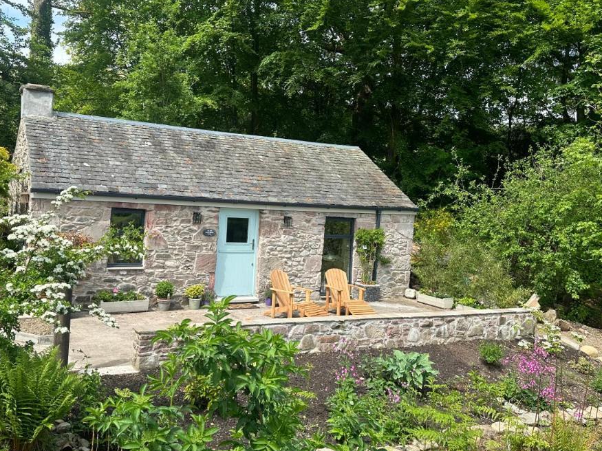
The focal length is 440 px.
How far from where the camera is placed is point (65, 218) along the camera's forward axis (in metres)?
8.82

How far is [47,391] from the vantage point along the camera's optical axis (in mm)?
3887

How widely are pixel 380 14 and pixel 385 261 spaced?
10.6m

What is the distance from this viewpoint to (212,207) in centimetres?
1047

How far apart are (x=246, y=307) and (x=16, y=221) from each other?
6.66 m

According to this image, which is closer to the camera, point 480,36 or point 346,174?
point 346,174

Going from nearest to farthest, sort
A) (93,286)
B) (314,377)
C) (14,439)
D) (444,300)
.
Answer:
(14,439) < (314,377) < (93,286) < (444,300)

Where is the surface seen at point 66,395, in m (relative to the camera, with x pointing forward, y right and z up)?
(4.05, -2.19, -1.58)

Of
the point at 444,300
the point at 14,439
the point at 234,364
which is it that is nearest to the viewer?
the point at 234,364

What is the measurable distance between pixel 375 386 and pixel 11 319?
4742 mm

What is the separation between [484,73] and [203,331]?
20.0m

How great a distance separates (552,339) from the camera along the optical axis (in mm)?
8024

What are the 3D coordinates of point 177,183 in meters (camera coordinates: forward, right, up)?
(10.23, -2.95, 1.01)

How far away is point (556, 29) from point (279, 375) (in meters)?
18.2

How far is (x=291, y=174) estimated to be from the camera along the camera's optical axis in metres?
12.4

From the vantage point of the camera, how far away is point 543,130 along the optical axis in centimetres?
1733

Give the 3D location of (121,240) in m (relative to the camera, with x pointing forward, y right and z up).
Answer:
(5.11, -2.14, -0.18)

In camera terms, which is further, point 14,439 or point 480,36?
point 480,36

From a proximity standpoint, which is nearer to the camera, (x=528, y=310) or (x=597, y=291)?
(x=528, y=310)

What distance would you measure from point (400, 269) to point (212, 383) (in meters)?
11.2

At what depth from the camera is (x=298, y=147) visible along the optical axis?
553 inches

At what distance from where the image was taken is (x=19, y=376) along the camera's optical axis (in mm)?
3731

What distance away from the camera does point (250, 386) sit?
2563mm
